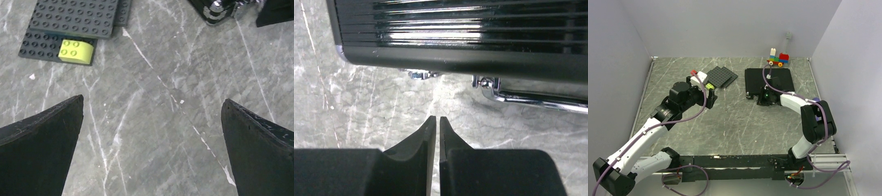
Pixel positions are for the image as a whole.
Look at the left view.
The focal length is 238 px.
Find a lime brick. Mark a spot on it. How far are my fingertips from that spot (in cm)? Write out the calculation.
Where the fingertips would meet: at (151, 102), depth ~ 14.9 cm
Lime brick: at (76, 51), depth ~ 38.9 cm
Forward = object depth - fingertip depth = 38.9 - 14.9 = 24.0 cm
Right of the fingertips ~ -13.4 cm
Down from the fingertips ~ -5.6 cm
Straight-line distance = sqrt(forward**2 + right**2 + down**2) = sqrt(24.0**2 + (-13.4)**2 + (-5.6)**2) = 28.1 cm
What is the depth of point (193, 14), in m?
0.455
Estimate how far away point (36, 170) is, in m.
0.094
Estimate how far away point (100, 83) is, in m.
0.404
